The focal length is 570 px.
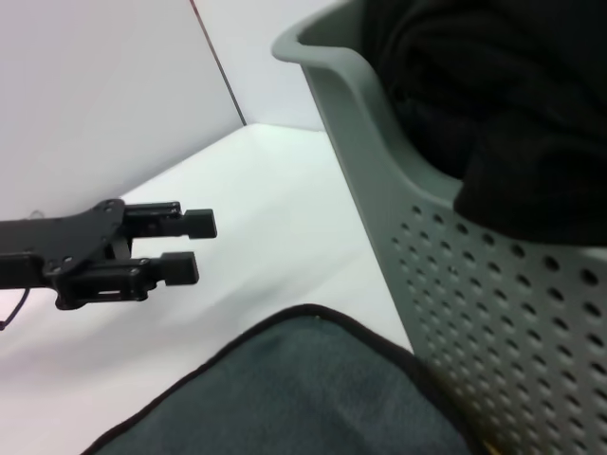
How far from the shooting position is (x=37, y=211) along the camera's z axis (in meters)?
0.682

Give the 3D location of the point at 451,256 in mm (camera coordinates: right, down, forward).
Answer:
(46, 9, 186)

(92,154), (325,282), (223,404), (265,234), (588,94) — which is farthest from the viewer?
(92,154)

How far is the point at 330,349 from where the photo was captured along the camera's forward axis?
1.185ft

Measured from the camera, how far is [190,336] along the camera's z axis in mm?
426

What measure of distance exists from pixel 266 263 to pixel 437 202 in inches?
13.24

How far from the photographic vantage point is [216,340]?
41.0 centimetres

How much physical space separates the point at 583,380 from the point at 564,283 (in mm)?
38

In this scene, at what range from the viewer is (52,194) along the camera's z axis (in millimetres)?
704

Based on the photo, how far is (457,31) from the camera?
0.133 meters

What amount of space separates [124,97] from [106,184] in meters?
0.113

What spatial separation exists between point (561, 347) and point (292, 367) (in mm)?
213

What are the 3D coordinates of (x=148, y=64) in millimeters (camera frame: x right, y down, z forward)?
(-206, -209, 738)

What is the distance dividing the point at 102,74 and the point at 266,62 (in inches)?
7.89

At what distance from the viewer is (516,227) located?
0.408 ft

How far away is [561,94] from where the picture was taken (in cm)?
11.6

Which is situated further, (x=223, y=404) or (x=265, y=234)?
(x=265, y=234)

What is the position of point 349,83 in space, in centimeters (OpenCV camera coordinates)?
(1.1, -4.0, 15.9)

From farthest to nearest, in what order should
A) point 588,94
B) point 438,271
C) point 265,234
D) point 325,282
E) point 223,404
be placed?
point 265,234, point 325,282, point 223,404, point 438,271, point 588,94

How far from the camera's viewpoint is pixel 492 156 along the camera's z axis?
4.88 inches

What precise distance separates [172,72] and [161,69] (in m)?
0.014

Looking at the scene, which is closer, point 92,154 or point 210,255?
point 210,255

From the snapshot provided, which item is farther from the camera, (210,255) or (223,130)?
(223,130)
